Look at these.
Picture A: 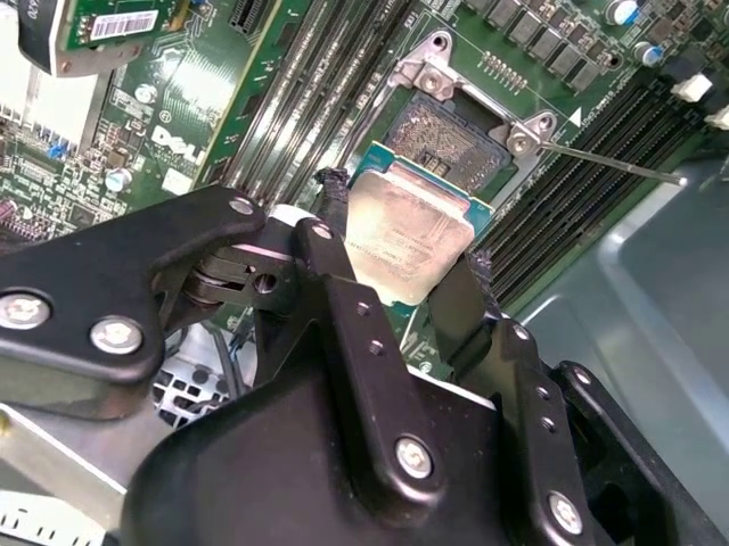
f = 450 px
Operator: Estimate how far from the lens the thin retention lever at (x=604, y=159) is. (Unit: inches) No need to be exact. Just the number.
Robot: 6
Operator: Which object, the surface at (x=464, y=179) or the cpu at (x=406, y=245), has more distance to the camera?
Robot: surface at (x=464, y=179)
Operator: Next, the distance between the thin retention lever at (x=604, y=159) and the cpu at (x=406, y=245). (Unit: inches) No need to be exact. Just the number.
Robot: 3
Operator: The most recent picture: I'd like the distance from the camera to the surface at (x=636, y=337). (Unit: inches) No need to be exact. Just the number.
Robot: 7
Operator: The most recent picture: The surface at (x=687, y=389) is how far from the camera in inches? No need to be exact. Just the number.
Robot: 6
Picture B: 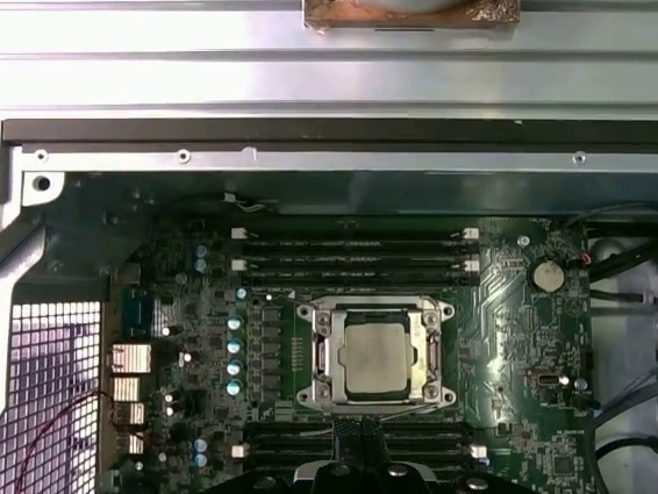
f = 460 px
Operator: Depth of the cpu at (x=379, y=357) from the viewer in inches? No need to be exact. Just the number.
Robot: 11
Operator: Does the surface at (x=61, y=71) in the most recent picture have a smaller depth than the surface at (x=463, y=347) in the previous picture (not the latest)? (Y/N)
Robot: N
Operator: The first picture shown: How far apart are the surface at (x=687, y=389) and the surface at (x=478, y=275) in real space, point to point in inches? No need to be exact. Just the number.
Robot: 3
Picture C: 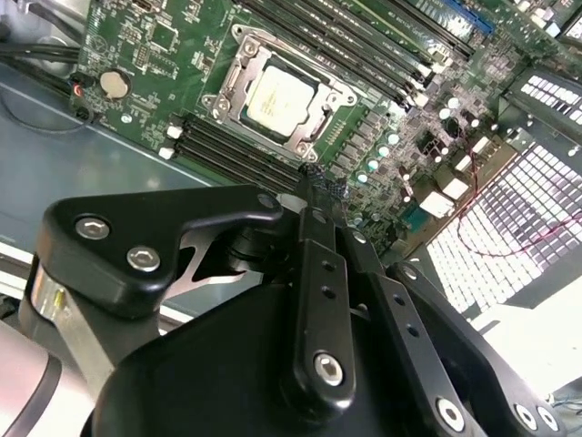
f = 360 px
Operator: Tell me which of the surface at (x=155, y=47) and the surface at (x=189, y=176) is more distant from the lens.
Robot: surface at (x=189, y=176)
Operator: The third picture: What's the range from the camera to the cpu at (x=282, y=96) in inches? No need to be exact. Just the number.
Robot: 10
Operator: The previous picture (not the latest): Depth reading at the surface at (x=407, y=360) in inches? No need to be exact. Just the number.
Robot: 12
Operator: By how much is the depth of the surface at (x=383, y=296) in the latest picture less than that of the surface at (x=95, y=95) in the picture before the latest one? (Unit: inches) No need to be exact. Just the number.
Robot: 10
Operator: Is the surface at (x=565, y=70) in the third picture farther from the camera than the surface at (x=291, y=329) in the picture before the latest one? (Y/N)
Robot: N
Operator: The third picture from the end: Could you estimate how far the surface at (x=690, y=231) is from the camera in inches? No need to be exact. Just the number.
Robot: 7
